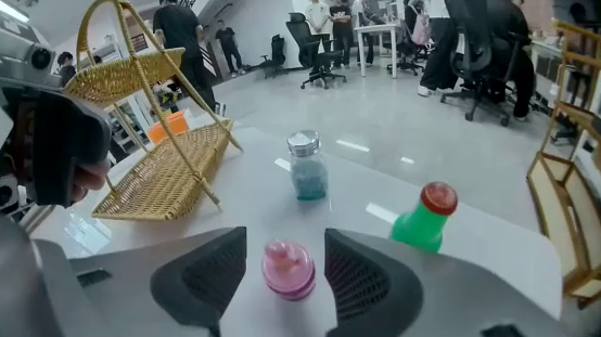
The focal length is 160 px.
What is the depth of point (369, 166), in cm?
81.2
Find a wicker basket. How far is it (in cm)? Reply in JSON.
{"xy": [169, 165], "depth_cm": 31.5}
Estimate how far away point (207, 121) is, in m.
0.585
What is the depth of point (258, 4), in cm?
367.0
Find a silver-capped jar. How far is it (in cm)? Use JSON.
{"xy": [307, 165], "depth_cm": 16.5}
